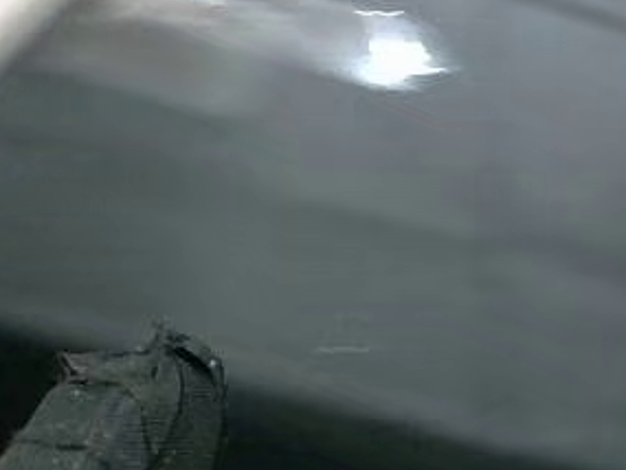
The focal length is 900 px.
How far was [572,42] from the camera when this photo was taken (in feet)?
1.425

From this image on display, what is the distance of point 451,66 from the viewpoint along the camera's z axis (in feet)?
1.251

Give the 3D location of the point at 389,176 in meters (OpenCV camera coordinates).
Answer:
(0.027, -0.019, 0.302)

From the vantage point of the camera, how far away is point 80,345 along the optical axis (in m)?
0.219

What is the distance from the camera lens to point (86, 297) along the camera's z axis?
0.230 meters

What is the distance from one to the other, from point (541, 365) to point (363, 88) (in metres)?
0.149

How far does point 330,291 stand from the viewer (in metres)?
0.250

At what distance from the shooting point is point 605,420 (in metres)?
0.226

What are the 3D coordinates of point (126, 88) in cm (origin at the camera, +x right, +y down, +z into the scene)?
(-6.1, -4.9, 31.2)

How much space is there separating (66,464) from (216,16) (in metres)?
0.317

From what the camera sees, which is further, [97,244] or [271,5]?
[271,5]

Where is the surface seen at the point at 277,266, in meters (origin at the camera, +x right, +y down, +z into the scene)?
(-0.009, 0.009, 0.253)

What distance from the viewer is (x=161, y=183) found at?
0.898ft

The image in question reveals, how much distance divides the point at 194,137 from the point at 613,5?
0.995ft

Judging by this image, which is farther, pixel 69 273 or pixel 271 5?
pixel 271 5

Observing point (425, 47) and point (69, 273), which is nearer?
point (69, 273)

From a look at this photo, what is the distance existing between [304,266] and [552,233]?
3.60 inches

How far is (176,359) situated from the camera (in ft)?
0.297

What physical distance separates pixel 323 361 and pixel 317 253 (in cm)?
4.4

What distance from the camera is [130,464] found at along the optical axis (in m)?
0.075

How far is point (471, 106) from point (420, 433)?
0.581ft
